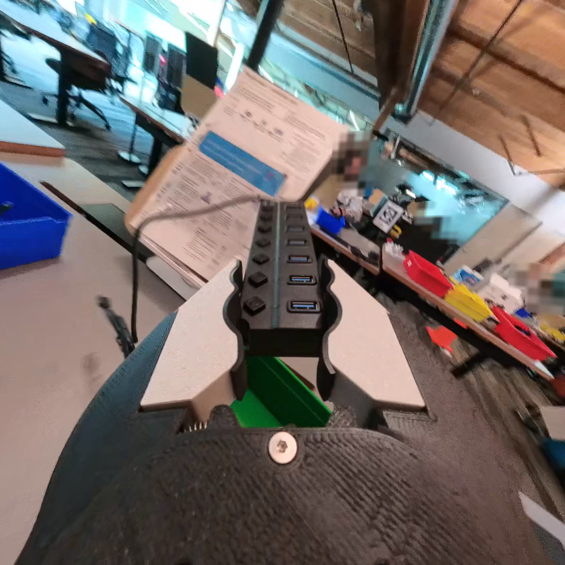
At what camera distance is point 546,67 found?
9.141ft

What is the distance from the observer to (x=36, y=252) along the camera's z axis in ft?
1.475

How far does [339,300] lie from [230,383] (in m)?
0.053

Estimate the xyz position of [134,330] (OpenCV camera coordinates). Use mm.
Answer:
(-273, 88, 438)

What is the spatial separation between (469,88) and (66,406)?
682.1 cm

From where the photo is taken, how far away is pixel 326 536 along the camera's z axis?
0.039m

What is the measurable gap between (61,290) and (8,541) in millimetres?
351

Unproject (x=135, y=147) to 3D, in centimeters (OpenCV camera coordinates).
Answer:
(-198.8, -182.8, 321.2)

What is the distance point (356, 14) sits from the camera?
448.4 cm

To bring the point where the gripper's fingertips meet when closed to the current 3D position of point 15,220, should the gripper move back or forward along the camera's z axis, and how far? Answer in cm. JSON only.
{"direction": "forward", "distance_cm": 35.9}

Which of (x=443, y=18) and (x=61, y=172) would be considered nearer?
(x=61, y=172)

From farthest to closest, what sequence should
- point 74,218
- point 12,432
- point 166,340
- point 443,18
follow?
point 443,18, point 74,218, point 12,432, point 166,340

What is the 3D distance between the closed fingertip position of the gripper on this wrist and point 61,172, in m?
0.940

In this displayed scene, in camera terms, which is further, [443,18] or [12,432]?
[443,18]

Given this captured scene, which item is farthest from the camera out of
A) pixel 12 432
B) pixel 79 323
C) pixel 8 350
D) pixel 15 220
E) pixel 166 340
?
pixel 15 220

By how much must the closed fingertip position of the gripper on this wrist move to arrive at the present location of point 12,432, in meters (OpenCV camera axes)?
(-0.323, 0.194, 0.131)

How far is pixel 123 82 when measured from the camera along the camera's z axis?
4135 millimetres

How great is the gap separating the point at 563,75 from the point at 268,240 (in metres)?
4.761

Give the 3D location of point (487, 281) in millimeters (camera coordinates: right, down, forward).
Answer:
(1660, -8, 1923)

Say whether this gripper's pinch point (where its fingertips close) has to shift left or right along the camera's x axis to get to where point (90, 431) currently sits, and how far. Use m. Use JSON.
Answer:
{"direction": "left", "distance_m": 0.045}

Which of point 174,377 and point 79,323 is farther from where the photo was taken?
point 79,323

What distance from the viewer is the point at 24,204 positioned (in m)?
0.487

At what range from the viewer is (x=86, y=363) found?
0.375 metres

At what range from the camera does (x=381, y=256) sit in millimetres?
1820

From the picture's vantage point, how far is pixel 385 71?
3.953 meters

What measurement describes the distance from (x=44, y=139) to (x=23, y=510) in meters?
1.017

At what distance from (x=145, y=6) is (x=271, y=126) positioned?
7.117m
